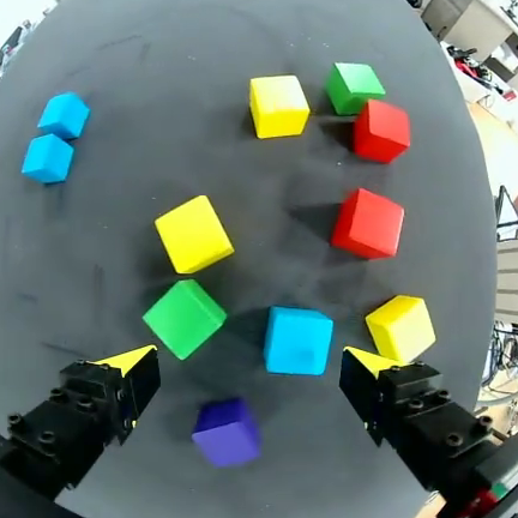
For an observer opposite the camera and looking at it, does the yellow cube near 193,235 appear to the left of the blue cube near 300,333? no
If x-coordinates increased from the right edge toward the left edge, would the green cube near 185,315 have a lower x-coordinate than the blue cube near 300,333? no
